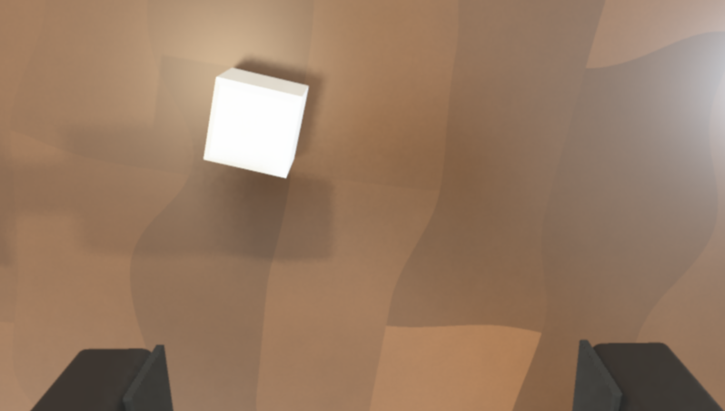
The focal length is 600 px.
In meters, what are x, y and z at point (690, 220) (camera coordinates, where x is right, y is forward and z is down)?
(0.090, 0.164, 0.004)

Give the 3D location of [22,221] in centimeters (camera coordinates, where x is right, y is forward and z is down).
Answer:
(-9.3, 16.5, 0.4)

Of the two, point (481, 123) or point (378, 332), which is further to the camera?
point (378, 332)

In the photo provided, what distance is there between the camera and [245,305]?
0.173 m

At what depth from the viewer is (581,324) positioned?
17.5 cm

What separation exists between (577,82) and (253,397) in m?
0.130

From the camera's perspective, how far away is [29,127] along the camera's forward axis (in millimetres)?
156

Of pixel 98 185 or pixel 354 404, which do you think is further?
pixel 354 404

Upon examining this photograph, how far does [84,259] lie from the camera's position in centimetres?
16.9

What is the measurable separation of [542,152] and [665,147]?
1.26 inches

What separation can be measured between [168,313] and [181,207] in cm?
3.3

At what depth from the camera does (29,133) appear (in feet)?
0.513

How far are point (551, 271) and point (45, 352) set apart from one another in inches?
5.89

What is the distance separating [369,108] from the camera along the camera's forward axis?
0.505ft

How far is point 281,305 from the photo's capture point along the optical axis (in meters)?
0.174

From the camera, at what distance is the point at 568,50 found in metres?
0.149
